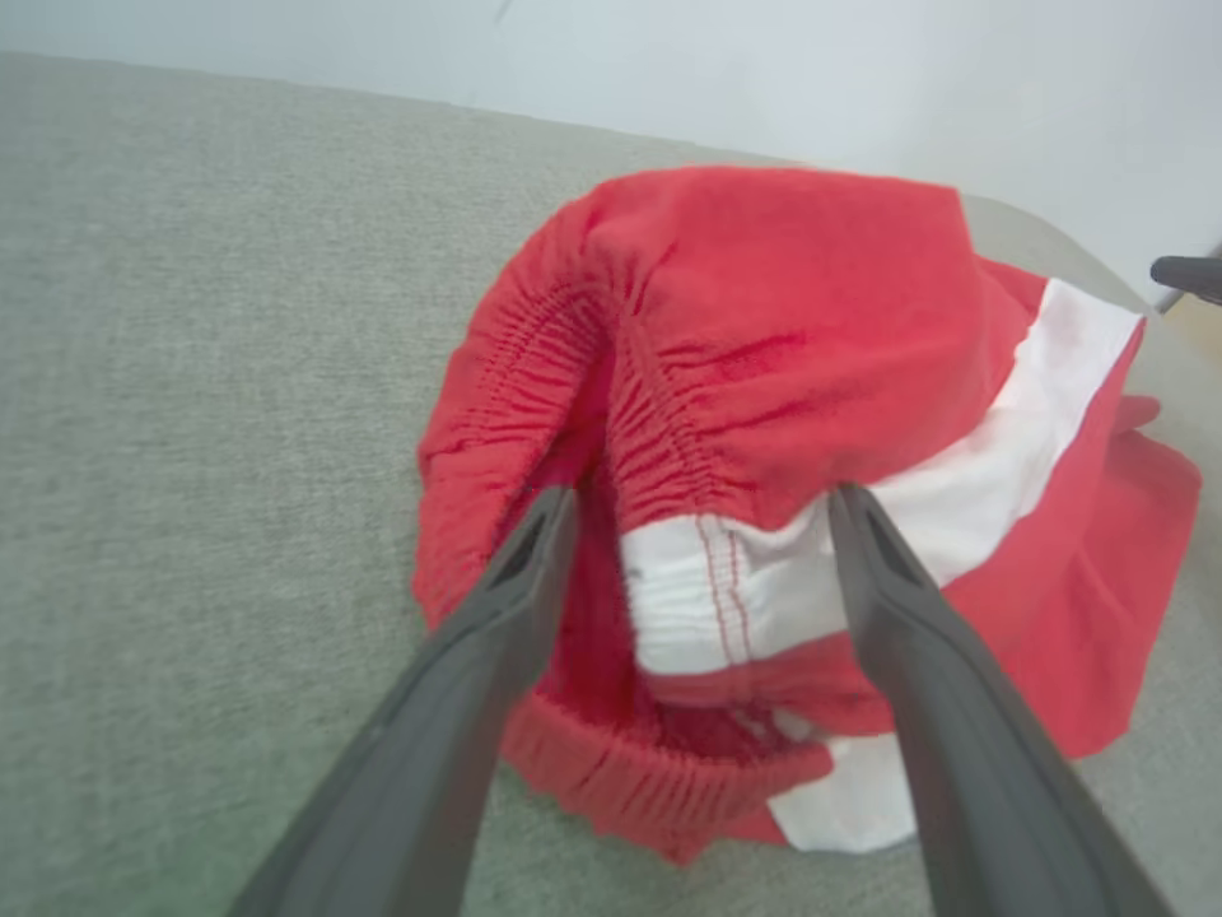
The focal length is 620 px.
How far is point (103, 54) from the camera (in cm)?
33.6
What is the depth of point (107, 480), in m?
0.12
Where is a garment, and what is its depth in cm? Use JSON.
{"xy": [773, 320], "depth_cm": 10.9}
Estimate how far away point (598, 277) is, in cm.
11.2
